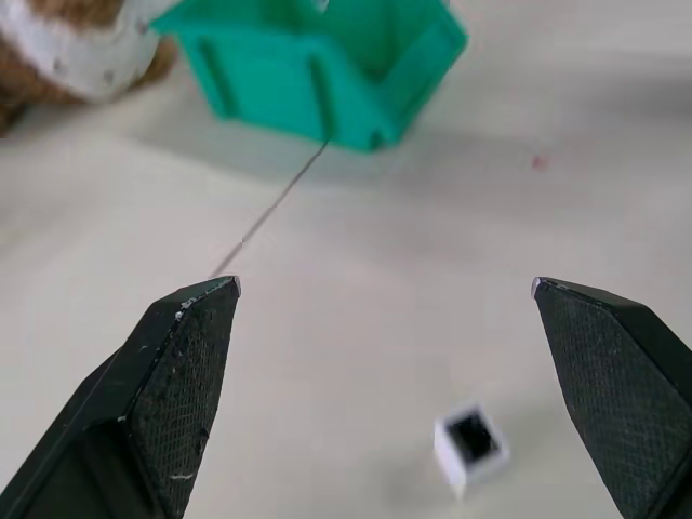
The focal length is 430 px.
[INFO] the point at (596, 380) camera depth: 7.6 cm.
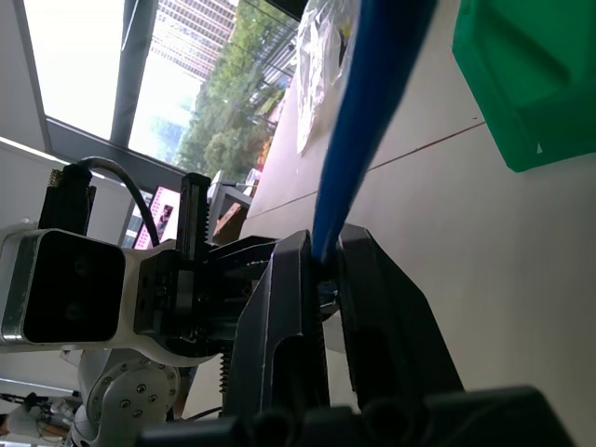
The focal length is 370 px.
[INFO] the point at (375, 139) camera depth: 5.7 cm.
